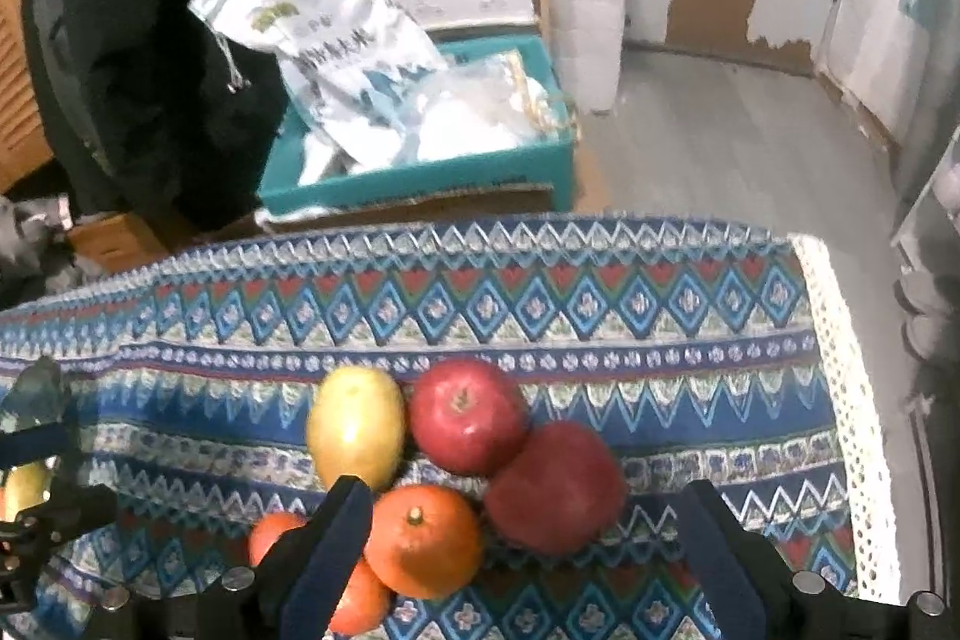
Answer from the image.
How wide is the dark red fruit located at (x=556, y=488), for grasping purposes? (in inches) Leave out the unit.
2.3
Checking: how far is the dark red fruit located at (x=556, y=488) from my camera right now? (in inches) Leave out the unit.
8.6
